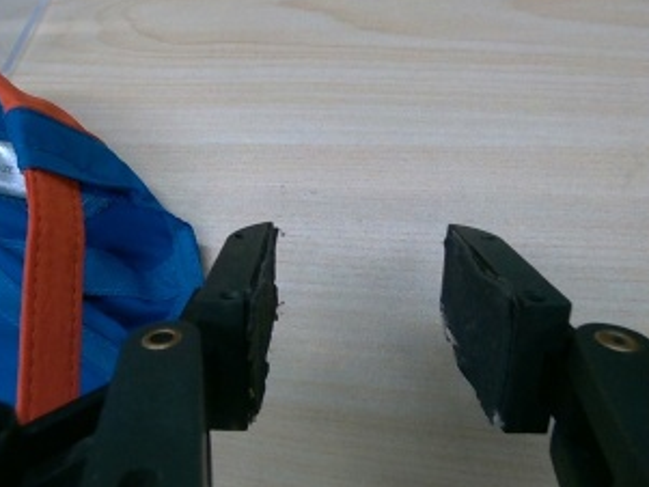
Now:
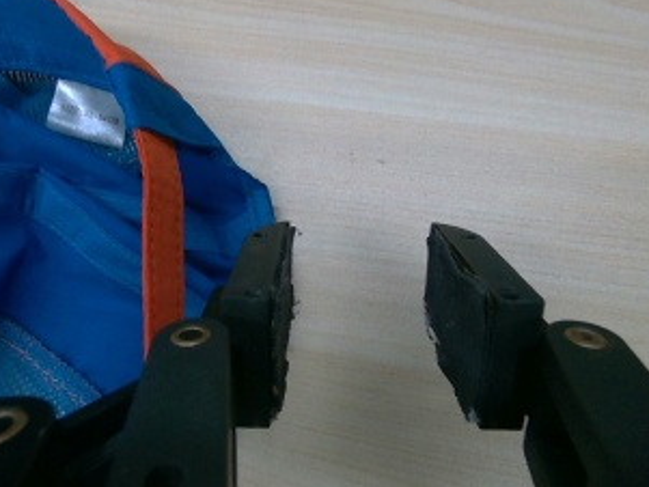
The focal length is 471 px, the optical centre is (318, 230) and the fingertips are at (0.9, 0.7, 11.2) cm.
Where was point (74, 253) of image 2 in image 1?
out of view
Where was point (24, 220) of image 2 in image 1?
out of view
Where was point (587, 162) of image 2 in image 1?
[531, 171]
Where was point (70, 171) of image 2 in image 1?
out of view
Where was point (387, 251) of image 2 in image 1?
[320, 283]
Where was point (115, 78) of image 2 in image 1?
[10, 122]
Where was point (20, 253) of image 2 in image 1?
out of view
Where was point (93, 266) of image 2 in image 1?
[6, 320]
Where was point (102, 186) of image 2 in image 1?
[14, 236]
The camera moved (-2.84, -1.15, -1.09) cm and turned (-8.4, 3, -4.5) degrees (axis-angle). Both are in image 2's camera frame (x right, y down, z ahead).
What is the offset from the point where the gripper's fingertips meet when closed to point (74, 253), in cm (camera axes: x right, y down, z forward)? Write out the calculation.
Same point in image 1: out of view, so can't triangulate
Depth ≈ 14.2 cm
Right of the camera = (x - centre x) * depth / focal length = (74 - 318) * 14.2 / 471 = -7.4 cm
Down from the camera = (y - centre y) * depth / focal length = (253 - 230) * 14.2 / 471 = 0.7 cm
From the fingertips = (right, down, depth) - fingertips = (-7.4, 0.7, 14.2) - (0.9, 0.7, 11.2) = (-8.3, 0.0, 3.0) cm
Between the fingers? no
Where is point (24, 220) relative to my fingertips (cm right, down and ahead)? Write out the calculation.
Same point in image 1: out of view, so can't triangulate
Depth ≈ 13.8 cm
Right of the camera = (x - centre x) * depth / focal length = (24 - 318) * 13.8 / 471 = -8.6 cm
Down from the camera = (y - centre y) * depth / focal length = (220 - 230) * 13.8 / 471 = -0.3 cm
From the fingertips = (right, down, depth) - fingertips = (-8.6, -0.3, 13.8) - (0.9, 0.7, 11.2) = (-9.5, -1.0, 2.6) cm
Between the fingers? no
